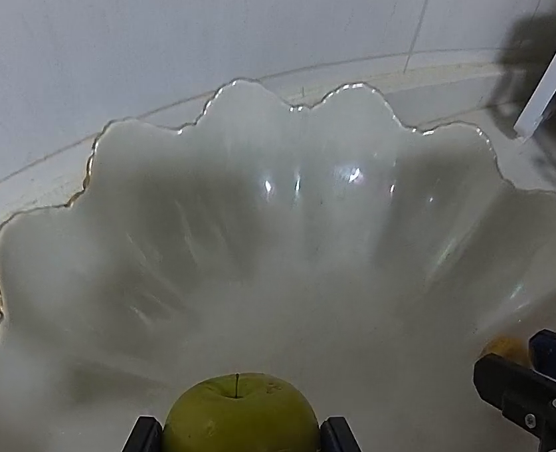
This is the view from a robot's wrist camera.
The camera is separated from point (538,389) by 4.2 inches.
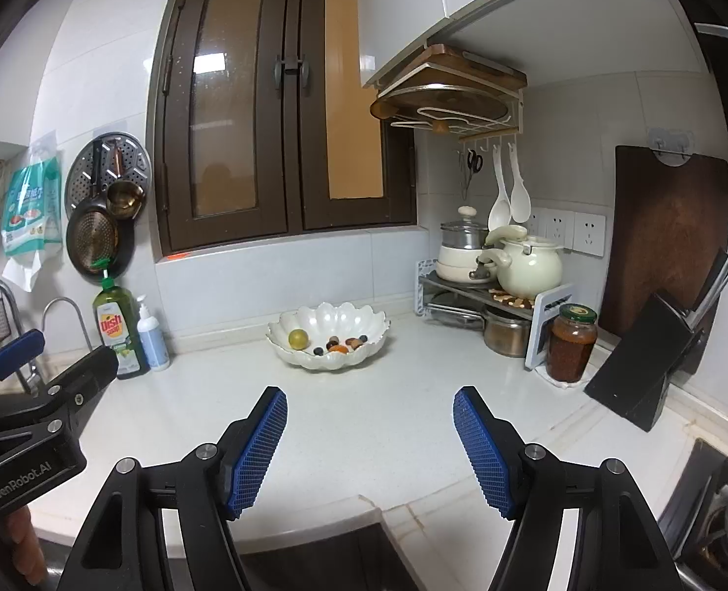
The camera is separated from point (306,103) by 28.5 inches.
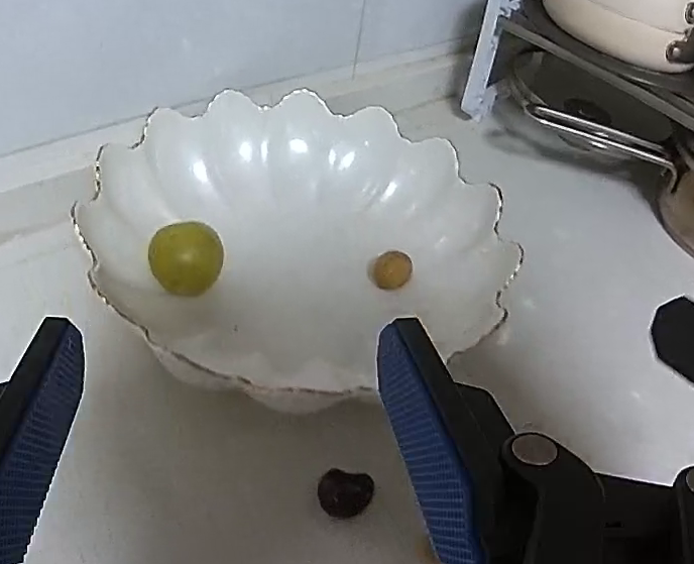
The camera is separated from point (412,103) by 24.9 inches.
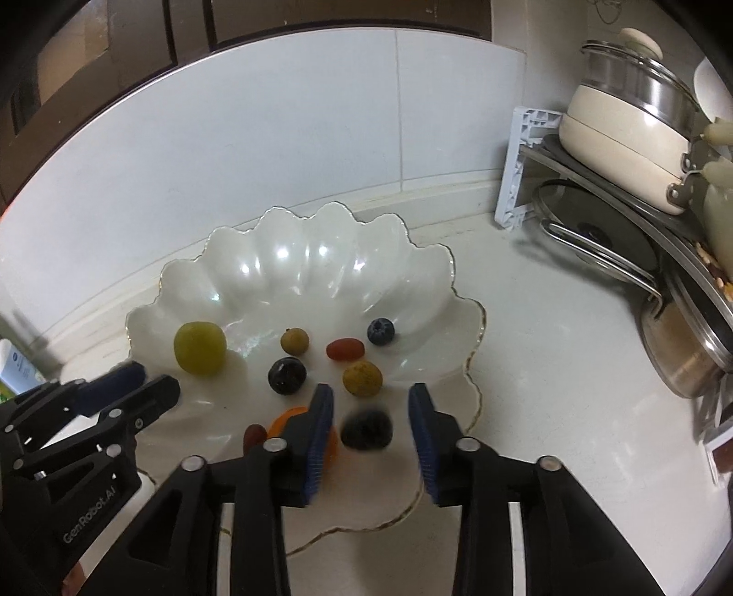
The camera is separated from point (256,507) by 2.0 inches.
